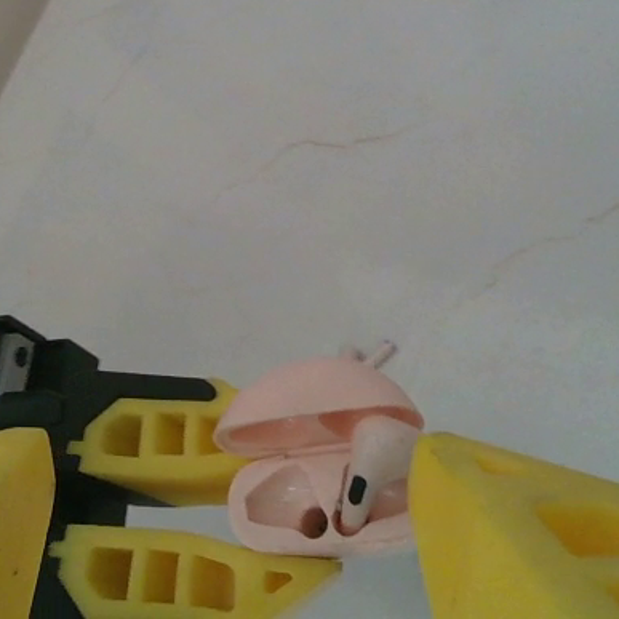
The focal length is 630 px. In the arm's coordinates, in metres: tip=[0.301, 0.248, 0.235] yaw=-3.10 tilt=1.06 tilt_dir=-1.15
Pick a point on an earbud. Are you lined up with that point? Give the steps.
Earbud: pixel (383, 439)
Going straight down, the gripper lands at: (361, 490)
Error right in the picture ≈ 0.005 m
Error up in the picture ≈ 0.010 m
Picture right, in the arm's axes = (cos(yaw), sin(yaw)) = (cos(-3.10), sin(-3.10)) = (-0.999, -0.042)
Picture up, in the arm's axes = (-sin(yaw), cos(yaw)) = (0.042, -0.999)
Move = error right × picture right + error up × picture up = 0.005 × (-0.999, -0.042) + 0.010 × (0.042, -0.999) = (-0.005, -0.010) m
New position = tip + move = (0.301, 0.248) + (-0.005, -0.010) = (0.296, 0.238) m
Distance to move = √((-0.005)² + (-0.010)²) = 0.011 m
Lined up (within 0.02 m)? 0.011 < 0.02, so yes
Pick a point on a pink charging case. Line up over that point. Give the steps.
Pink charging case: pixel (295, 418)
Going straight down, the gripper lands at: (361, 490)
Error right in the picture ≈ -0.011 m
Error up in the picture ≈ 0.015 m
Picture right, in the arm's axes = (cos(yaw), sin(yaw)) = (cos(-3.10), sin(-3.10)) = (-0.999, -0.042)
Picture up, in the arm's axes = (-sin(yaw), cos(yaw)) = (0.042, -0.999)
Move = error right × picture right + error up × picture up = -0.011 × (-0.999, -0.042) + 0.015 × (0.042, -0.999) = (0.012, -0.015) m
New position = tip + move = (0.301, 0.248) + (0.012, -0.015) = (0.313, 0.233) m
Distance to move = √(0.012² + (-0.015)²) = 0.019 m
Lined up already (within 0.02 m)? 0.019 < 0.02, so yes
